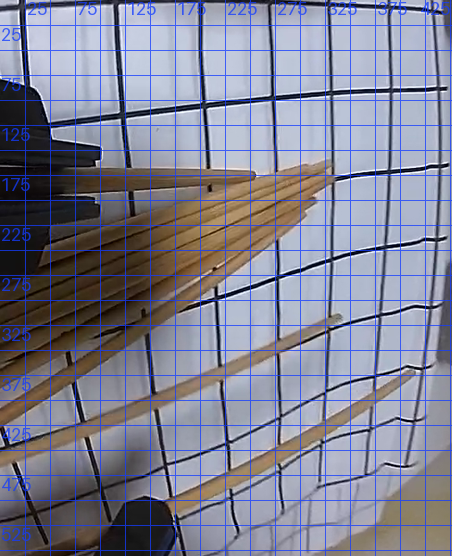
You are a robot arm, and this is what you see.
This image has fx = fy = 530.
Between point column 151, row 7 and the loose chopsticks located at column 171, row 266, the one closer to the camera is point column 151, row 7.
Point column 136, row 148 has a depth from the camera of 209 millimeters.
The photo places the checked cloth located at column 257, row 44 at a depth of 223 millimeters.
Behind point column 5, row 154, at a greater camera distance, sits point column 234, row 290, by 180 millimeters.
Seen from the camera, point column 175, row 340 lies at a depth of 252 millimeters.
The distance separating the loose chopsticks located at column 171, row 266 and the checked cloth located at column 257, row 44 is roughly 108 millimeters.
